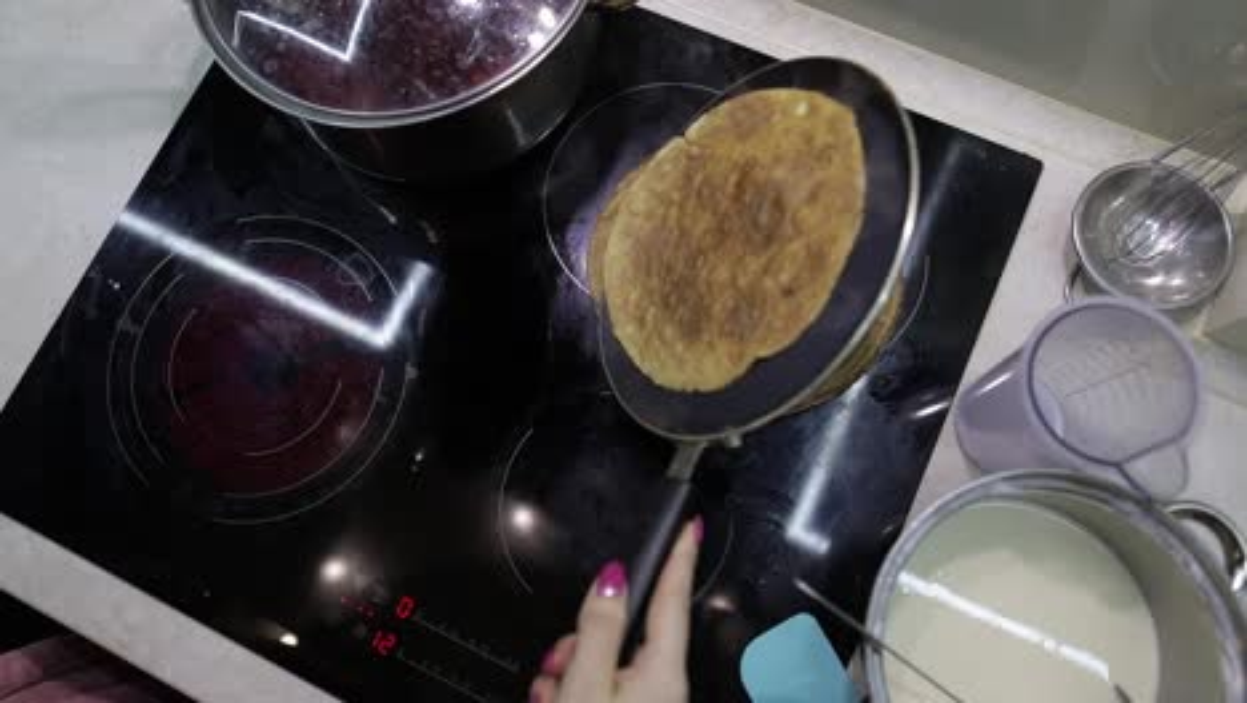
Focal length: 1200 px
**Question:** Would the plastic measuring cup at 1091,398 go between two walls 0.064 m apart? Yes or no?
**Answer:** no

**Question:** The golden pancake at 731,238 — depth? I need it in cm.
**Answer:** 71.8 cm

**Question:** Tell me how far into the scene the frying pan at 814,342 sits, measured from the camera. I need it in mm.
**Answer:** 672 mm

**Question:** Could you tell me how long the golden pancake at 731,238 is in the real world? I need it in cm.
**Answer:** 19.7 cm

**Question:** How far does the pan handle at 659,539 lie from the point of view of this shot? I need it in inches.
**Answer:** 28.7 in

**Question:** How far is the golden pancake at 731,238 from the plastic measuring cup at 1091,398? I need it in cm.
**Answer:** 24.9 cm

